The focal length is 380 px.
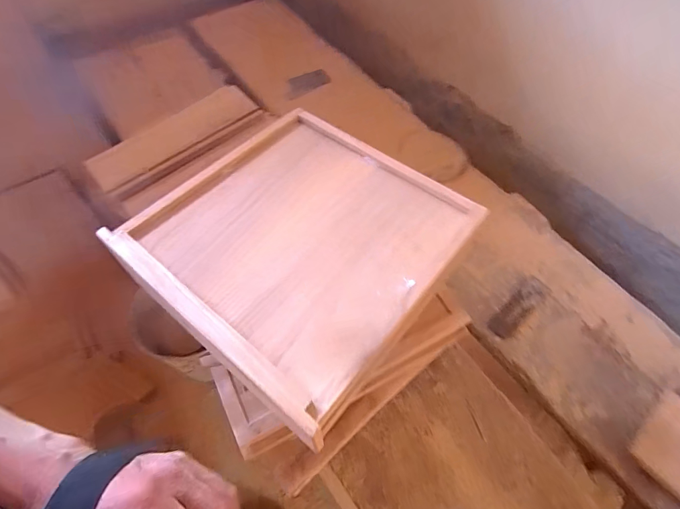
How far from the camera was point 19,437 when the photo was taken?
287 mm

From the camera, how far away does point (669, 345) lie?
733 mm

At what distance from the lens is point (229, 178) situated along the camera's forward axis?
0.584m

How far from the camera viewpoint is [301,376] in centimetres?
40.9

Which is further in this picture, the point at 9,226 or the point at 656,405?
the point at 9,226

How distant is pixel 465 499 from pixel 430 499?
54 millimetres

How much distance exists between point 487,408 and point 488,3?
91.7cm

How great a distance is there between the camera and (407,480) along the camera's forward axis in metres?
0.612

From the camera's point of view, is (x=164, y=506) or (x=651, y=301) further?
(x=651, y=301)

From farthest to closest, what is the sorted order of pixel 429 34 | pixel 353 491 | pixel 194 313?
pixel 429 34
pixel 353 491
pixel 194 313

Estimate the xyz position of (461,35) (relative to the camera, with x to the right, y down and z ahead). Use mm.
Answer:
(323, -584, 1026)

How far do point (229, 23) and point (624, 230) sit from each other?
1.341 meters

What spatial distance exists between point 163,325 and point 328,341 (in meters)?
0.908

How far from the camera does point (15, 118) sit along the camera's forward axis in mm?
1311

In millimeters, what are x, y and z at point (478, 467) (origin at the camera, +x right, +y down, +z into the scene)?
(225, 345, 624)

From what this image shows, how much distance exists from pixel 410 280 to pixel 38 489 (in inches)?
15.27

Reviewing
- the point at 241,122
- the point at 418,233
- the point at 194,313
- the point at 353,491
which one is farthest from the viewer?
the point at 241,122

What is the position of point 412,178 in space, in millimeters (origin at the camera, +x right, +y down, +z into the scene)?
(110, -115, 582)

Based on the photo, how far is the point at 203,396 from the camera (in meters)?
1.315

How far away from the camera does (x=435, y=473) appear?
0.617 m

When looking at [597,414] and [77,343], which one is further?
[77,343]

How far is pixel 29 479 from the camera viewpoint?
0.267 meters

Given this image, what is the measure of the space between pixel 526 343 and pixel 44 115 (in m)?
1.634
